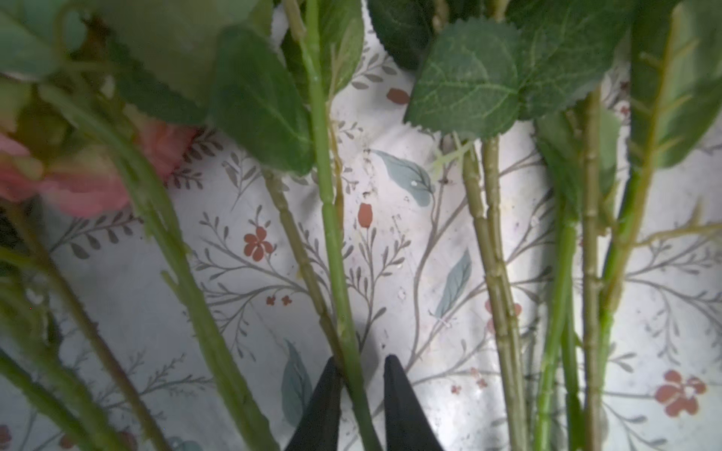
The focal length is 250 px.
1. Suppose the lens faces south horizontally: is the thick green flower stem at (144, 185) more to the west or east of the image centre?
east
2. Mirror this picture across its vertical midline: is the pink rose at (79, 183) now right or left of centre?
right
